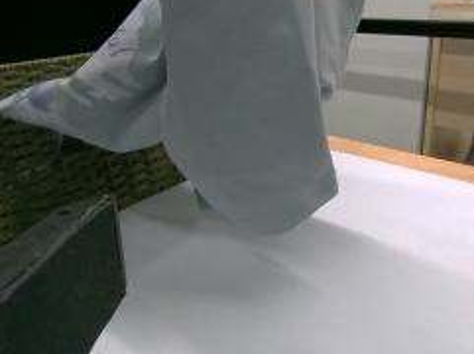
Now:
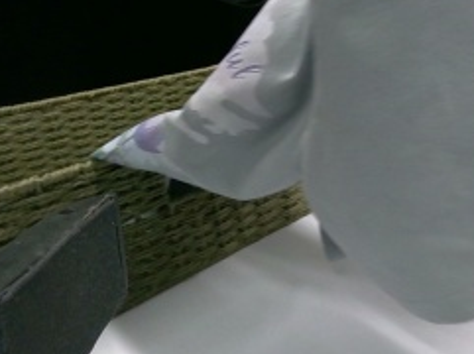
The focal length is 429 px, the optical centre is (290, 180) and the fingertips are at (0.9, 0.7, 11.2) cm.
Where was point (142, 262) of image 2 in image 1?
[38, 210]
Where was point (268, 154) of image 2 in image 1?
[140, 116]
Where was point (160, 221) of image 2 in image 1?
[54, 173]
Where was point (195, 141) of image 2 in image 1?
[80, 103]
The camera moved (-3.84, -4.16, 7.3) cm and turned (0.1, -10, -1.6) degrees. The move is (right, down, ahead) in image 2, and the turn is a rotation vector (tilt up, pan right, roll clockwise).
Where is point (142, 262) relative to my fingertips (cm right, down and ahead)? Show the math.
Same point in image 1: (38, 210)
Lens distortion: small
With the camera's turn undone = (38, 210) rotated by (-0.1, 10, 1.6) degrees = (130, 203)
Parallax in y = 203 - 262 = -59 px
Pixels from centre = 203 - 180 = 23 px
Depth = (focal length × move down - pixels from centre × move ahead) / parallax = (429 × (-4.16) - 23 × 7.3) / (-59) = (-1784.64 - 167.9) / (-59) = -1952.54 / (-59) = 33.1 cm
Right of the camera = (x - centre x) × depth / focal length = (142 - 290) × 33.1 / 429 = -11.4 cm
Down from the camera = (y - centre y) × depth / focal length = (262 - 180) × 33.1 / 429 = 6.3 cm
Offset = (right, down, depth) - fingertips = (-11.4, 6.3, 33.1) - (0.9, 0.7, 11.2) = (-12.3, 5.6, 21.9) cm
Would the fingertips close on that exact spot? no
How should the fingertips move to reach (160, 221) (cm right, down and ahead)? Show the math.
Same point in image 1: (54, 173)
Lens distortion: small
With the camera's turn undone = (54, 173) rotated by (-0.1, 10, 1.6) degrees = (144, 169)
Parallax in y = 169 - 221 = -52 px
Pixels from centre = 169 - 180 = -11 px
Depth = (focal length × move down - pixels from centre × move ahead) / parallax = (429 × (-4.16) - (-11) × 7.3) / (-52) = (-1784.64 - (-80.3)) / (-52) = -1704.34 / (-52) = 32.8 cm
Right of the camera = (x - centre x) × depth / focal length = (160 - 290) × 32.8 / 429 = -9.9 cm
Down from the camera = (y - centre y) × depth / focal length = (221 - 180) × 32.8 / 429 = 3.1 cm
Offset = (right, down, depth) - fingertips = (-9.9, 3.1, 32.8) - (0.9, 0.7, 11.2) = (-10.8, 2.4, 21.6) cm
Would the fingertips close on that exact spot? no
